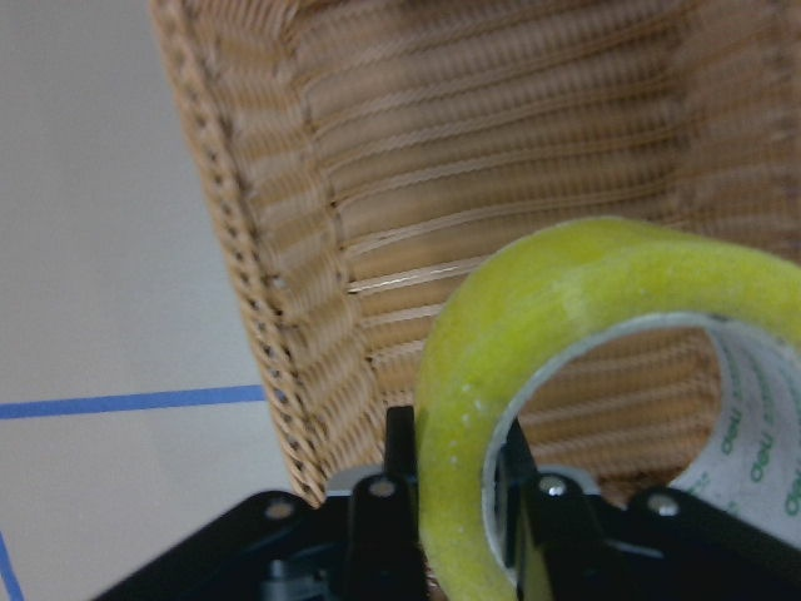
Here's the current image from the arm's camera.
distance, fingertips to the tape at (573, 287) - 6.7 centimetres.
